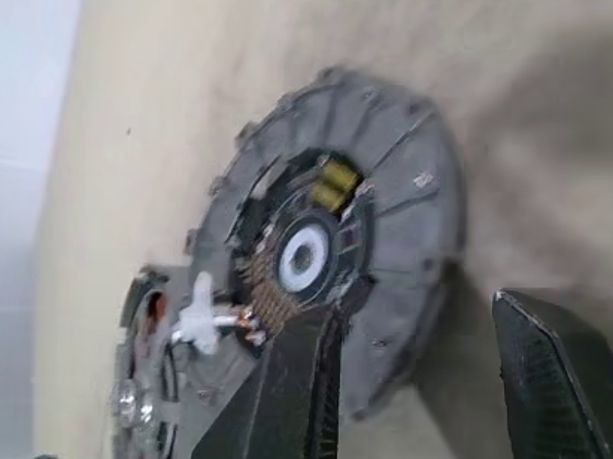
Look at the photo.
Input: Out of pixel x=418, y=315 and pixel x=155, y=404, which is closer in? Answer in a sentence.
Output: That's pixel x=418, y=315.
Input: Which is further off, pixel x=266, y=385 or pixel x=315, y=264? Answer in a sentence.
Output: Pixel x=315, y=264 is further away.
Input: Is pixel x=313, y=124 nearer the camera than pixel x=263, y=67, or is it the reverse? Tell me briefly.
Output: Pixel x=313, y=124, by the look of it.
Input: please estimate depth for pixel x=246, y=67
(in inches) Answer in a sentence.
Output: It's about 8.2 in away.
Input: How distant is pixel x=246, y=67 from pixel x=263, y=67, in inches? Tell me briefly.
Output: 0.6 in
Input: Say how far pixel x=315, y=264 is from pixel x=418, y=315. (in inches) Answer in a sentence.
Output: The distance is about 1.3 in.
